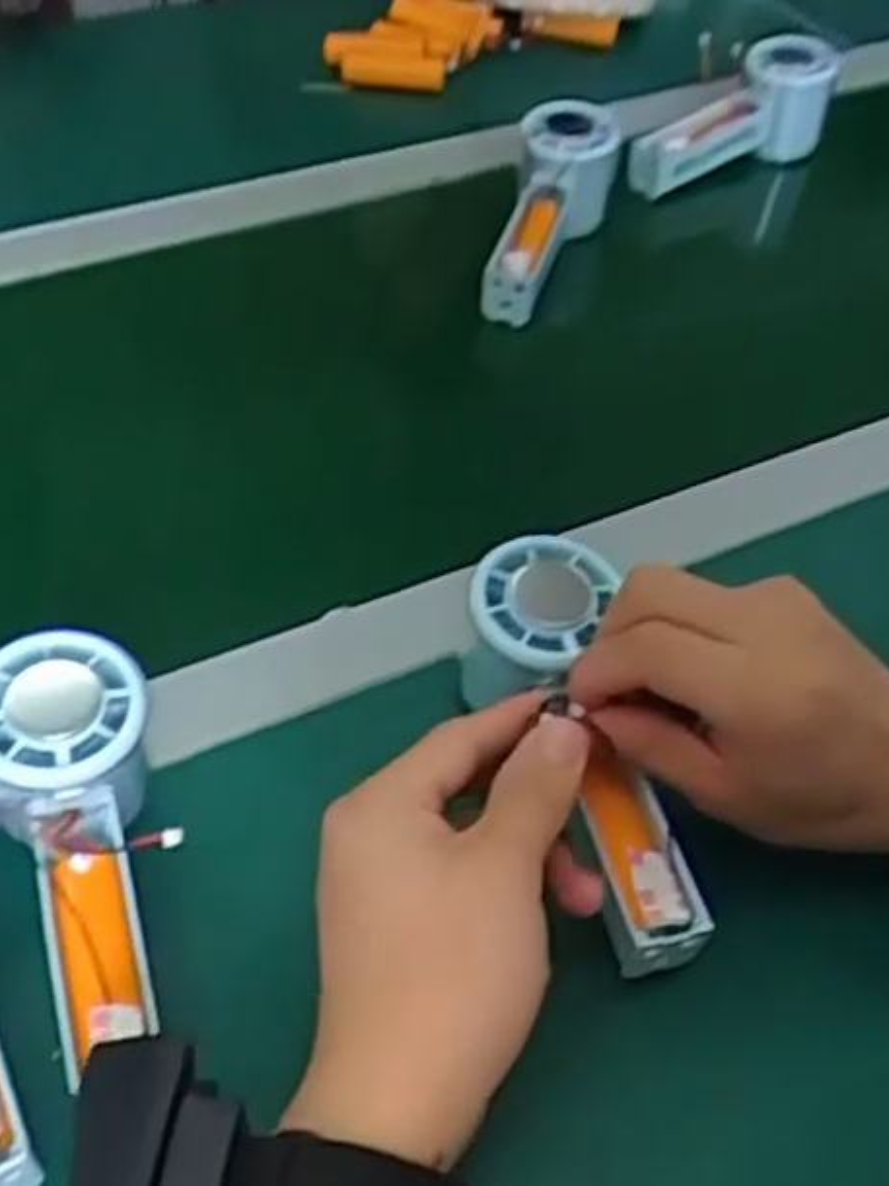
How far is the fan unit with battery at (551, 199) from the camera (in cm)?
68.8
